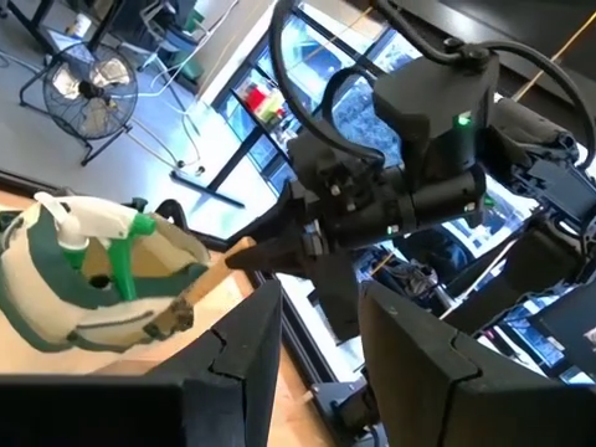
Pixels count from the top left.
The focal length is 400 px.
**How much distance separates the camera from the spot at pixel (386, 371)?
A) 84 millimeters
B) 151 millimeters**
A

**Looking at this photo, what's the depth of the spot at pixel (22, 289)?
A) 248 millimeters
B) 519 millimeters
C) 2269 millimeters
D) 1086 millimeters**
A

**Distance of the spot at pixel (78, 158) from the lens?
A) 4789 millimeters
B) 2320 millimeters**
B

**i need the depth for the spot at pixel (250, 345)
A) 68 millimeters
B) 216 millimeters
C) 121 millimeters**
A

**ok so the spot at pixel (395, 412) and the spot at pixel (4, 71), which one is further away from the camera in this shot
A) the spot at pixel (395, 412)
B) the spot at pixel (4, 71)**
B

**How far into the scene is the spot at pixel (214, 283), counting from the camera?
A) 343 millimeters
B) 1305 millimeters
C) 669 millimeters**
A

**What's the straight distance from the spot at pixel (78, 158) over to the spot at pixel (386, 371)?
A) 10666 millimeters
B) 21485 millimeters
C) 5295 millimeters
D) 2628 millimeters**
D

